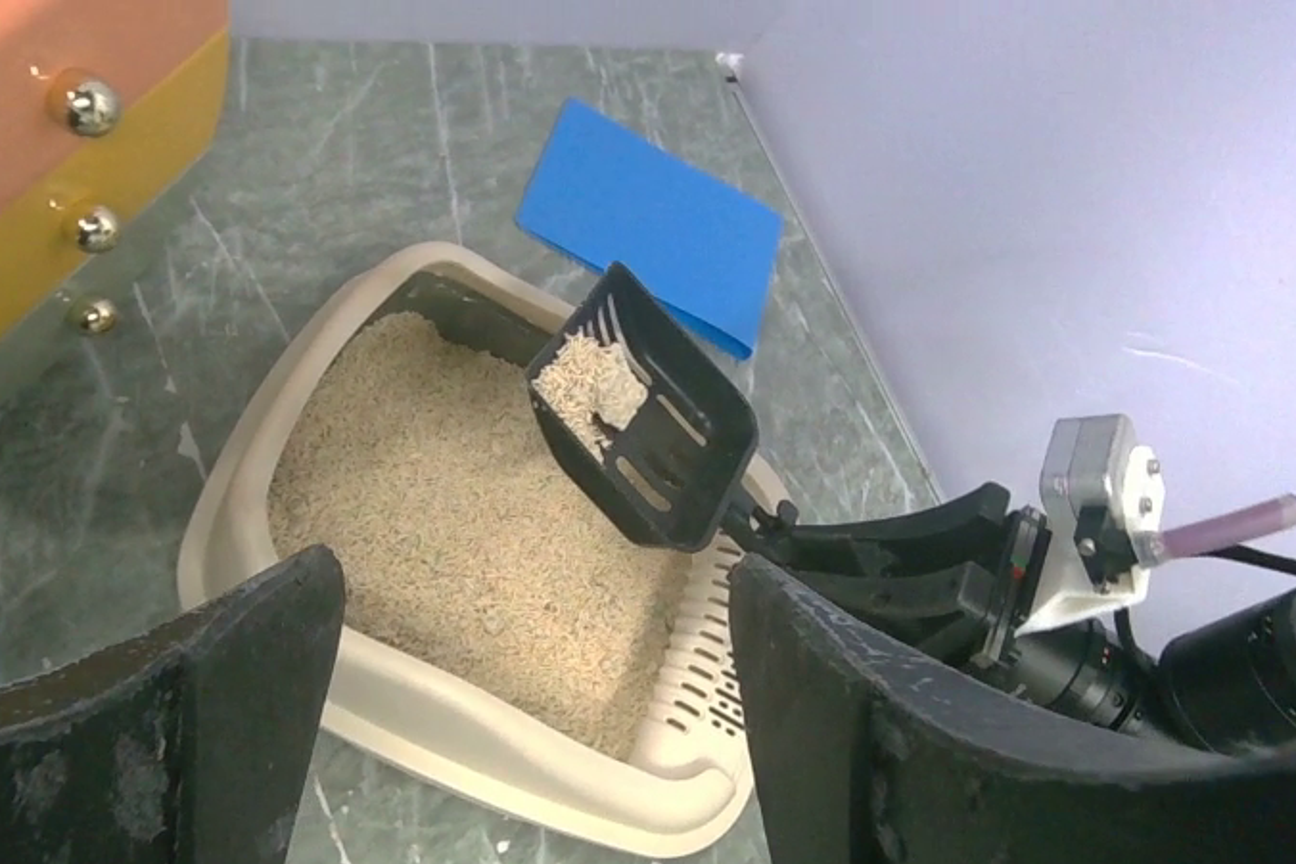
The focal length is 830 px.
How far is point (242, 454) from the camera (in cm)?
43.9
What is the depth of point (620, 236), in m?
0.68
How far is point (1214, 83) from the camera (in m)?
0.58
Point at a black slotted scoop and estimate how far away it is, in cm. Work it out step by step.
Location: (662, 487)
Opposite edges: (560, 330), (725, 512)
Apparent size = sqrt((725 - 560)^2 + (512 - 330)^2) = 246 px
Real size: about 11.2 cm
Distance from the camera = focal length * real size / apparent size = 830 * 11.2 / 246 = 37.8 cm
